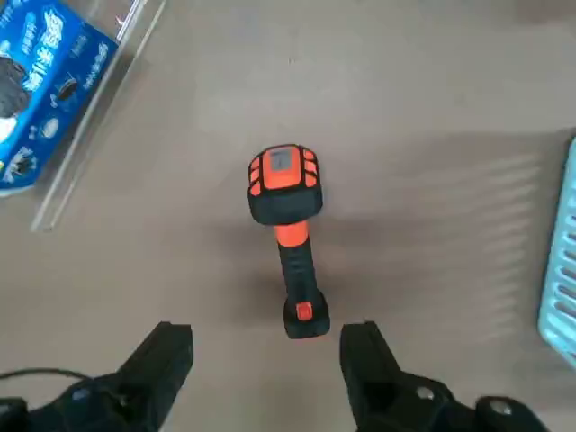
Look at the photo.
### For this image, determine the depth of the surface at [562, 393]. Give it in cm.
44.2

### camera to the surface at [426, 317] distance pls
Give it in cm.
42.3

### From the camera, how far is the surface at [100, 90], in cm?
36.2

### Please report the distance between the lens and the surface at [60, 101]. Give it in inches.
12.4

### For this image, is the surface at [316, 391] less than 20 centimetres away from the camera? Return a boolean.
false

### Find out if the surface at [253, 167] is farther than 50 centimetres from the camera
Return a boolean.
false

